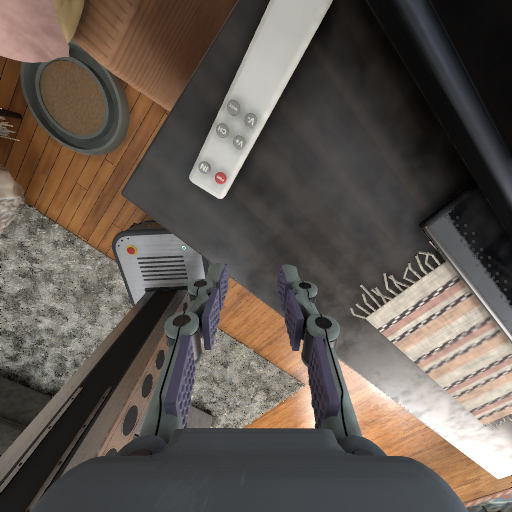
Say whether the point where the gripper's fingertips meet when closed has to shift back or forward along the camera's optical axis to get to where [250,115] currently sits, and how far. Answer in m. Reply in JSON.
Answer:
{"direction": "forward", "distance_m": 0.078}

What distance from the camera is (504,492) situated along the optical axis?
245.2 cm

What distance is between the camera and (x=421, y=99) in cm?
23.1

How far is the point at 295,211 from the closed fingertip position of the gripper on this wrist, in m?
0.18

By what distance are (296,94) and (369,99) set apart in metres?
0.09

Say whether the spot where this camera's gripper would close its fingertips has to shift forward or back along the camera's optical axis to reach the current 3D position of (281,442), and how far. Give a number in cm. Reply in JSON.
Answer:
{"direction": "back", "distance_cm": 9.4}

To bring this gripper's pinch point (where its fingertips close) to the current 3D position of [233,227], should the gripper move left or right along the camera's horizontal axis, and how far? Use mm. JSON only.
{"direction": "left", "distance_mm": 31}

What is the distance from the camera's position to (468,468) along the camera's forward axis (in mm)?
2205

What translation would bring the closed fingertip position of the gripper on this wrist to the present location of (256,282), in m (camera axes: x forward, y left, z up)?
(0.191, -0.003, -0.020)

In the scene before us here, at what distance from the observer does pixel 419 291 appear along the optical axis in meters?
0.33

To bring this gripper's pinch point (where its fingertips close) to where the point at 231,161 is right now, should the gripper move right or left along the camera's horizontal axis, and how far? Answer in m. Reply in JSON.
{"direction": "left", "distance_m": 0.027}

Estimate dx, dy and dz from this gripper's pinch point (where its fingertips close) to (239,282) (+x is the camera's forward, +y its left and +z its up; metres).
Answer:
(0.191, 0.025, -0.020)

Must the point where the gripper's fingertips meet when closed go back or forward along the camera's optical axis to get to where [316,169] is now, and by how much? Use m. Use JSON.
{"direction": "forward", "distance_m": 0.123}

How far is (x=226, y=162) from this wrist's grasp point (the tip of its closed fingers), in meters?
0.17

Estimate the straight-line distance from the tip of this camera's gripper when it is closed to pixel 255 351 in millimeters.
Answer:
1495

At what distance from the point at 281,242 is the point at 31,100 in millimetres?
1283

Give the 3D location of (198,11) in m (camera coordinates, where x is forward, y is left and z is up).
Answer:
(0.584, 0.168, 0.716)

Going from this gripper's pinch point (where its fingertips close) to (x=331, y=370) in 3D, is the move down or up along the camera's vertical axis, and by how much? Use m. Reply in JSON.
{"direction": "down", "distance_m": 0.018}

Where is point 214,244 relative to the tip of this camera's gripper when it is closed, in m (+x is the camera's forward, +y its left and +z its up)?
(0.164, 0.061, 0.041)

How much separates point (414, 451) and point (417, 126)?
3173 mm
